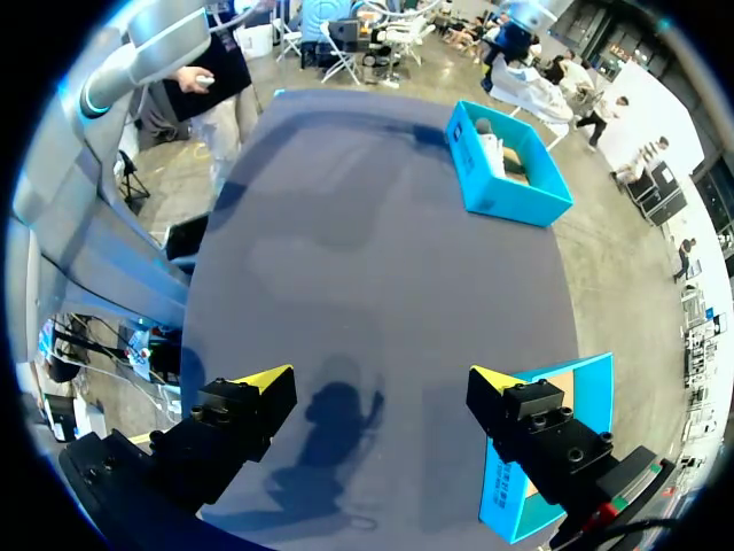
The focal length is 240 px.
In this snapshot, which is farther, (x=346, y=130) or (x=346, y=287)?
(x=346, y=130)

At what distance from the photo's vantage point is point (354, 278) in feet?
1.55

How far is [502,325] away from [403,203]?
1.198ft

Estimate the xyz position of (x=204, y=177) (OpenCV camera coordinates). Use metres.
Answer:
(-1.367, -0.803, 1.348)

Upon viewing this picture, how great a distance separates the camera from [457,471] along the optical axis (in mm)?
366

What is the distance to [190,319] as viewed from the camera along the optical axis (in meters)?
0.39

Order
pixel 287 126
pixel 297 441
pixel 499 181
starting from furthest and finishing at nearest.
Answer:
pixel 287 126, pixel 499 181, pixel 297 441

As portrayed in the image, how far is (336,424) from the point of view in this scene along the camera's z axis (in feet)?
1.23

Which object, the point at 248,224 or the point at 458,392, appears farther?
the point at 248,224

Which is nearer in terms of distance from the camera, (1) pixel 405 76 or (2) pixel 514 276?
(2) pixel 514 276

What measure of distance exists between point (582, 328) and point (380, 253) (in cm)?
191.3

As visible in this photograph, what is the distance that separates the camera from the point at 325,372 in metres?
0.41

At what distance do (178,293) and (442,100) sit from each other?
3023 mm

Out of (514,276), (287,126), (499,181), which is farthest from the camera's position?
(287,126)

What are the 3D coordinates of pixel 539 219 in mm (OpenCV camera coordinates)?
(455, -181, 580)

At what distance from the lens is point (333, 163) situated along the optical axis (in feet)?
1.86

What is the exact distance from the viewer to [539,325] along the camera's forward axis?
50.3 cm

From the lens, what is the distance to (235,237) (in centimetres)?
46.3

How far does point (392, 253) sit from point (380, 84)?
2779mm

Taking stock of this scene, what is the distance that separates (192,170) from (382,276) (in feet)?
6.61

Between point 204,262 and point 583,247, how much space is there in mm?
2714

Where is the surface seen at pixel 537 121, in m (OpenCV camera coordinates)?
(2.340, -2.443, 2.490)

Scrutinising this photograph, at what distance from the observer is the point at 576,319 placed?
1449mm
